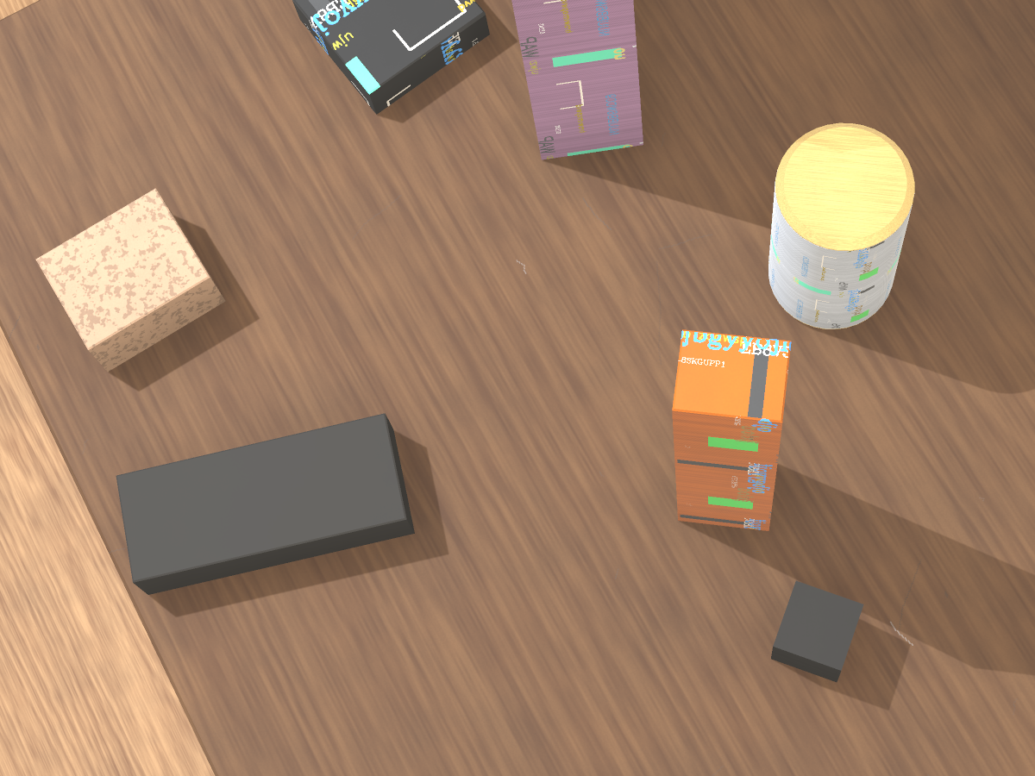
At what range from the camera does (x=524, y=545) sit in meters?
1.060

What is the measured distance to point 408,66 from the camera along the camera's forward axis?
3.671 ft

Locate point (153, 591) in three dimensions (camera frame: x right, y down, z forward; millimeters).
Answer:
(-190, 106, 1064)

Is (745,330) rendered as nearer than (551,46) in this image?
No

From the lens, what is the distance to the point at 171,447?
1093 millimetres

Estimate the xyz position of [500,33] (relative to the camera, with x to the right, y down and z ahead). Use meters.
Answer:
(-0.009, -0.199, 1.150)

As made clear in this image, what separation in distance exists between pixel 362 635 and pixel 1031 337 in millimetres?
381

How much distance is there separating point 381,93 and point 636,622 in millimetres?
323

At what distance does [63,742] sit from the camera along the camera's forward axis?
5.769 ft

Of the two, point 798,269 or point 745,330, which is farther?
point 745,330

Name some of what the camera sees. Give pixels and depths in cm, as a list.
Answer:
- cube [816, 631]: 99.8 cm
- can [838, 224]: 96.8 cm

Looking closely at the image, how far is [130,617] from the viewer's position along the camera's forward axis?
1.787 metres

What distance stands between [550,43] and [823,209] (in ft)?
0.509

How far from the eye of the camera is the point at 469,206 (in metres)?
1.120

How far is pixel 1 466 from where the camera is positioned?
1.840 meters

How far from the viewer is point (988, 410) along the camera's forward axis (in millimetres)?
1060

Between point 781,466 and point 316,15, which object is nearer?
point 781,466

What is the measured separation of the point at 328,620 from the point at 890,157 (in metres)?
0.368
